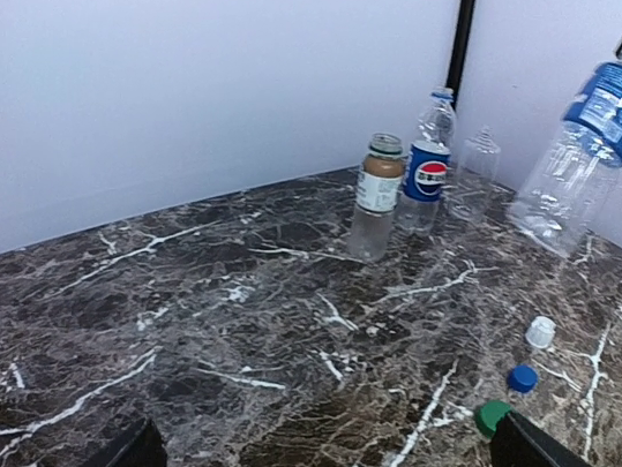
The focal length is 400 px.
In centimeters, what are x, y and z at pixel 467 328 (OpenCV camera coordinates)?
(18.4, 11.1, 43.2)

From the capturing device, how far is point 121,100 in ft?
1.693

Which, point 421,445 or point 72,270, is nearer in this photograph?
point 421,445

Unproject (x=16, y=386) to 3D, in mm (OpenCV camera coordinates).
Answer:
(-285, 147, 289)

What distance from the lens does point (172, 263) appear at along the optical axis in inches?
19.30

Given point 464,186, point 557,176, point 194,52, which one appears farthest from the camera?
point 464,186

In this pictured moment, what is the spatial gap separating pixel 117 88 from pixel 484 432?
0.621m

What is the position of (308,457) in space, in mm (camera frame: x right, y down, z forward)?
(-3, 180, 285)

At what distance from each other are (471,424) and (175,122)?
573mm

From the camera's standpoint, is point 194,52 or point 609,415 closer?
point 609,415

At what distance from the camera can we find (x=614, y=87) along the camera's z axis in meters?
0.229

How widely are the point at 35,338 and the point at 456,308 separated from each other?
492 mm

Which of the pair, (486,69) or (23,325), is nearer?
(23,325)

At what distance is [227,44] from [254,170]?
0.788 ft

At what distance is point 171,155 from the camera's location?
609 millimetres

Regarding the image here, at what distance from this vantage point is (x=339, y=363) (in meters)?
0.376

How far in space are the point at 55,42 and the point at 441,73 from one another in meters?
0.874

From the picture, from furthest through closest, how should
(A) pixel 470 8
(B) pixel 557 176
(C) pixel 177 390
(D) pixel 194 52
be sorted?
(A) pixel 470 8, (D) pixel 194 52, (C) pixel 177 390, (B) pixel 557 176

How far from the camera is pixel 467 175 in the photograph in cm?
64.0

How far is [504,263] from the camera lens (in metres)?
0.562

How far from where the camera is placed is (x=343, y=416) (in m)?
0.322

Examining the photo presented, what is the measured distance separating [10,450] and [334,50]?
776mm

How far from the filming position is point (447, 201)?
0.734m
